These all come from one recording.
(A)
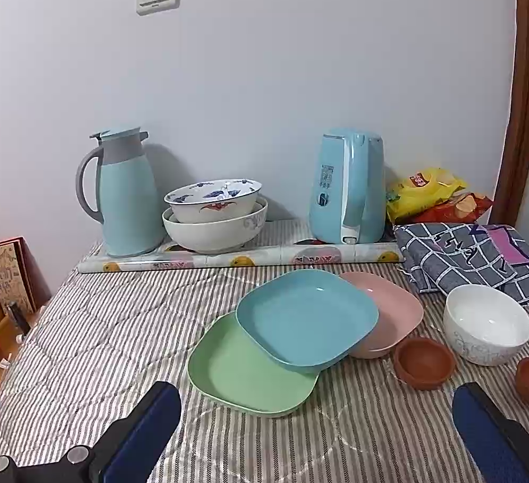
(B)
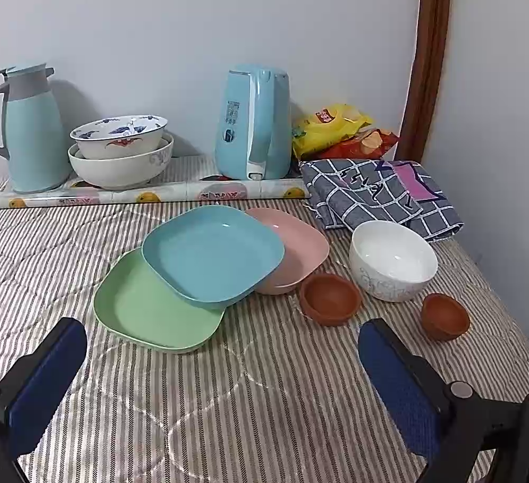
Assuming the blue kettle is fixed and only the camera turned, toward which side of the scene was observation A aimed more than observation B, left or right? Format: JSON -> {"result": "left"}
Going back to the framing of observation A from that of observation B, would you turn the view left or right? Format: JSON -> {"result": "left"}
